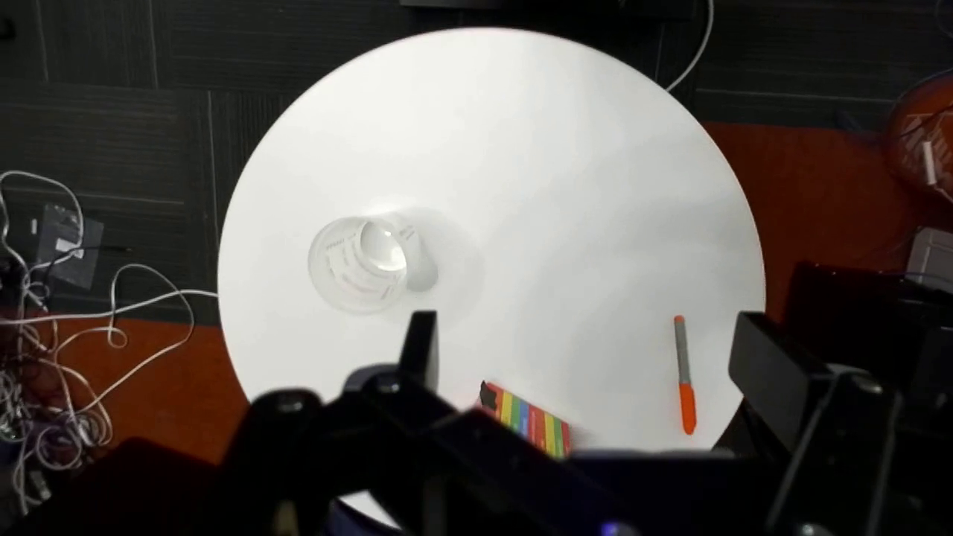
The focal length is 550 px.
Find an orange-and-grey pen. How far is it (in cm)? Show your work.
Location: (686, 395)
Endpoints: (679, 315), (690, 434)
Size in the image = √((690 − 679)² + (434 − 315)²) = 120 px
True size ≈ 13.8 cm
Distance from the camera = focal length × true size ÷ size in the image = 550 × 13.8 ÷ 120 = 63.2 cm
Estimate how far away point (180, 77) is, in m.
1.36
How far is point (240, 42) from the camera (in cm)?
132.0
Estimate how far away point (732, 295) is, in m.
0.58
